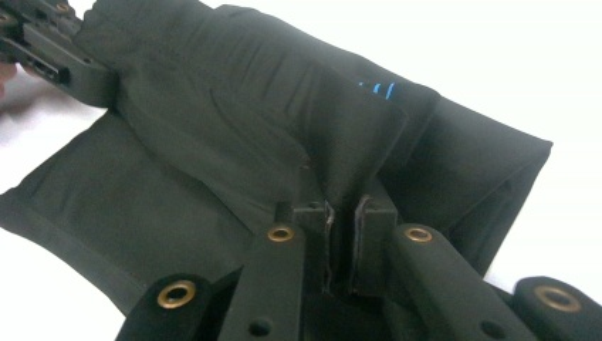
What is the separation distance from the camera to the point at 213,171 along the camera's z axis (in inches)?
5.54

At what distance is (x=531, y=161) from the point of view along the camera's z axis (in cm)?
10.2

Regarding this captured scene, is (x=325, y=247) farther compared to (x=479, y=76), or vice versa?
(x=479, y=76)

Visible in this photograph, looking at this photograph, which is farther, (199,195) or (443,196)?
(199,195)

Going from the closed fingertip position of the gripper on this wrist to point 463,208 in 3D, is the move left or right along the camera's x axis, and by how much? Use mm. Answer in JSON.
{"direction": "right", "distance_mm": 45}

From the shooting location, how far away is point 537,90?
0.141 m

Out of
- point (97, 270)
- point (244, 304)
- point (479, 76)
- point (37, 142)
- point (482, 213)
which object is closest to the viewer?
point (244, 304)

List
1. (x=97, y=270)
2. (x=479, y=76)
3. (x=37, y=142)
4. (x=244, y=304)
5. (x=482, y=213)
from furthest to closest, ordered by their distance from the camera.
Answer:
(x=37, y=142) > (x=479, y=76) > (x=97, y=270) > (x=482, y=213) > (x=244, y=304)

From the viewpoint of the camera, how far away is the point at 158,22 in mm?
161

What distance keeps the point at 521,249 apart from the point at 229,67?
0.452 ft

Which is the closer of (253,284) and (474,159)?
(253,284)

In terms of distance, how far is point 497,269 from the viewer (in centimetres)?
9.3

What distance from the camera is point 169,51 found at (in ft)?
0.513

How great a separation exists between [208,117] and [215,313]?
0.107 meters

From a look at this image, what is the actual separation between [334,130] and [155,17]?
12.5 cm

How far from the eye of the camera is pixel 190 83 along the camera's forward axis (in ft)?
0.493

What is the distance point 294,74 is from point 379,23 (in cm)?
8.6

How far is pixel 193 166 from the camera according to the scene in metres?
0.147

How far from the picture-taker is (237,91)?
13.9 cm

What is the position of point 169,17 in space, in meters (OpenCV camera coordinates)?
(-0.068, -0.079, 0.160)

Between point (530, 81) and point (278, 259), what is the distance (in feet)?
0.497

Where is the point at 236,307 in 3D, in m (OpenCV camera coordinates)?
(-0.011, 0.023, 0.051)

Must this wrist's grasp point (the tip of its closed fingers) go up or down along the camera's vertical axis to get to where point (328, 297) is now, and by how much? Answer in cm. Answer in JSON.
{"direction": "down", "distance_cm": 3.1}

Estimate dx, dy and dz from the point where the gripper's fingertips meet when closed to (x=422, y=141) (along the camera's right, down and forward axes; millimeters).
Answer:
(38, -18, 6)

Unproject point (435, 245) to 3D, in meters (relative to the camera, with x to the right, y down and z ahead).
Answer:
(0.029, 0.016, 0.067)

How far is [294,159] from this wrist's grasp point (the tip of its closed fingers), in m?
0.019
